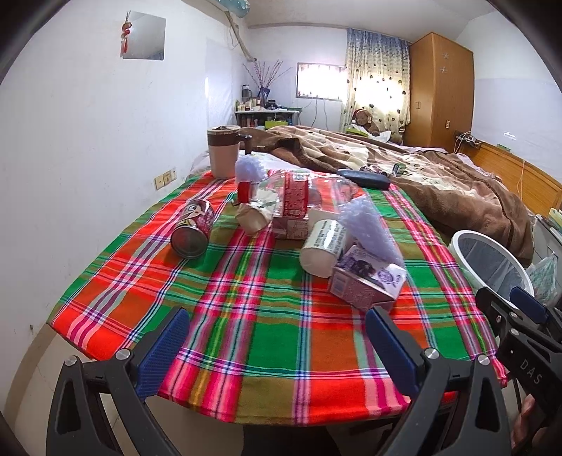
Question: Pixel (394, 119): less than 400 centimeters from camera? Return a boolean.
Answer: true

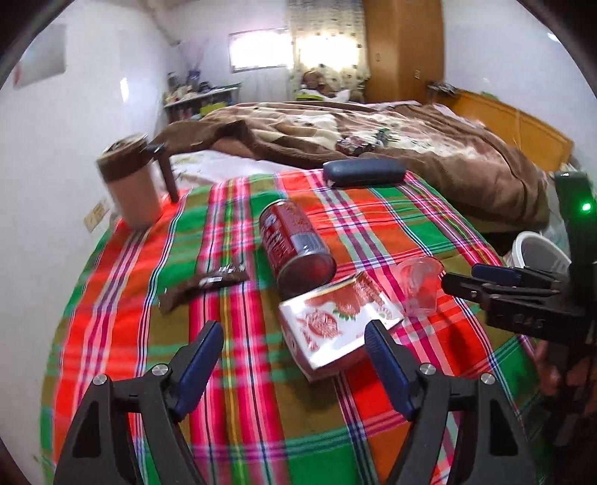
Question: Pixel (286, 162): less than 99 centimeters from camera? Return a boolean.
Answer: true

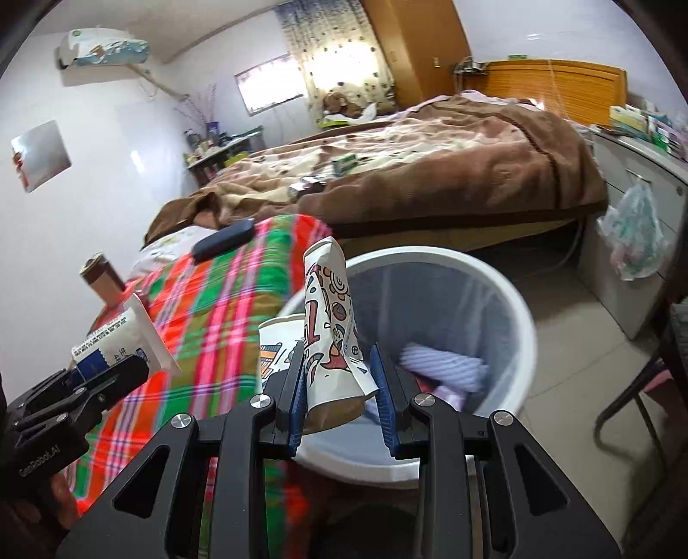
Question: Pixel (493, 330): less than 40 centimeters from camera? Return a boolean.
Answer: true

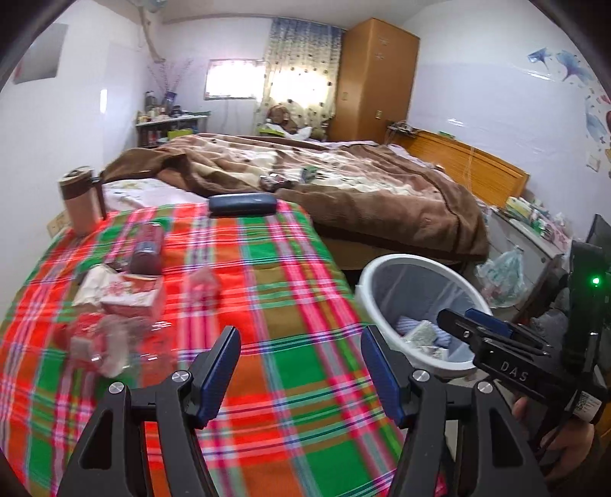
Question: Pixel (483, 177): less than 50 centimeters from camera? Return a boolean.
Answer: false

